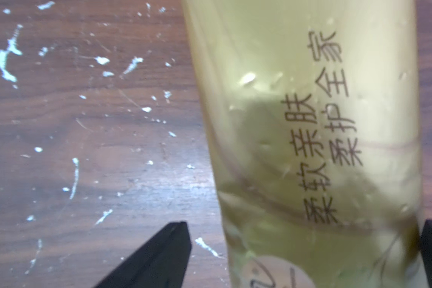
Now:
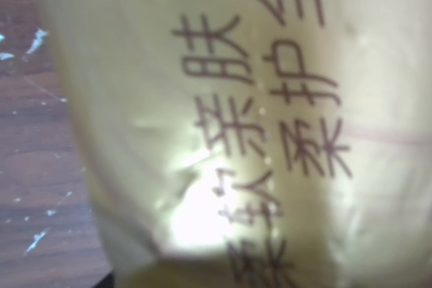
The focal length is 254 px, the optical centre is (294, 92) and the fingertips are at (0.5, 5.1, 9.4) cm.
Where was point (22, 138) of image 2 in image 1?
[109, 135]
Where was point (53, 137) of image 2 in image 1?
[132, 136]
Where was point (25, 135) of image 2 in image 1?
[111, 132]
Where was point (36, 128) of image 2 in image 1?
[120, 128]
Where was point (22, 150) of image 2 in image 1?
[107, 144]
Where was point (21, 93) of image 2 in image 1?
[114, 101]
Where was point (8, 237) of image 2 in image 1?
[83, 211]
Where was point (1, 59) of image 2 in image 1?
[104, 76]
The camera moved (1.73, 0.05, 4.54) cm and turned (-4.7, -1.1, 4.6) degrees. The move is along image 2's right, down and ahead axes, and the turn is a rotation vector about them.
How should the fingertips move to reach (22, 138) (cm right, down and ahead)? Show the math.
Match in image 1: (109, 135)
Lens distortion: small
Corrected for the turn = (109, 135) rotated by (4.7, 1.1, -4.6) degrees = (122, 127)
Parallax in x = 122 - 22 = 100 px
Pixels from centre = 122 - 294 = -172 px
Depth = (focal length · move right - pixels from centre · move ahead) / parallax = (254 · 1.73 - (-172) · 4.54) / 100 = (439.42 - (-780.88)) / 100 = 1220.3 / 100 = 12.2 cm
Right of the camera = (x - centre x) · depth / focal length = (22 - 294) · 12.2 / 254 = -13.1 cm
Down from the camera = (y - centre y) · depth / focal length = (138 - 92) · 12.2 / 254 = 2.2 cm
Offset = (right, down, depth) - fingertips = (-13.1, 2.2, 12.2) - (0.5, 5.1, 9.4) = (-13.6, -2.9, 2.8) cm
Would the fingertips close on that exact spot? no
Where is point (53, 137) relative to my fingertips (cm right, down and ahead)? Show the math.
Match in image 1: (132, 136)
Lens distortion: small
Corrected for the turn = (132, 136) rotated by (4.7, 1.1, -4.6) degrees = (144, 127)
Parallax in x = 144 - 53 = 91 px
Pixels from centre = 144 - 294 = -150 px
Depth = (focal length · move right - pixels from centre · move ahead) / parallax = (254 · 1.73 - (-150) · 4.54) / 91 = (439.42 - (-681)) / 91 = 1120.42 / 91 = 12.3 cm
Right of the camera ≈ -11.7 cm
Down from the camera ≈ 2.0 cm
Offset = (right, down, depth) - fingertips = (-11.7, 2.0, 12.3) - (0.5, 5.1, 9.4) = (-12.2, -3.1, 2.9) cm
Would the fingertips close on that exact spot? no
